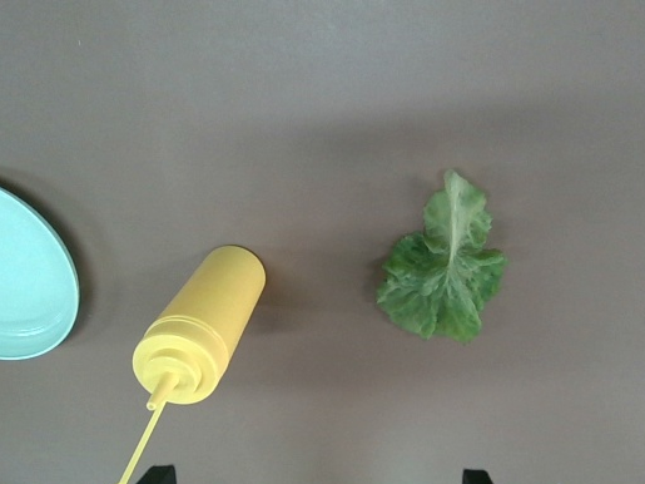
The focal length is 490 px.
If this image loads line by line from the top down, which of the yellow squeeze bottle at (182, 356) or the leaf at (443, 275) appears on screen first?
the leaf
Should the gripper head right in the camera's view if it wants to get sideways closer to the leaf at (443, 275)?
yes
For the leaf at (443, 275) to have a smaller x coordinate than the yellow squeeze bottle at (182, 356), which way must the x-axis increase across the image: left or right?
left
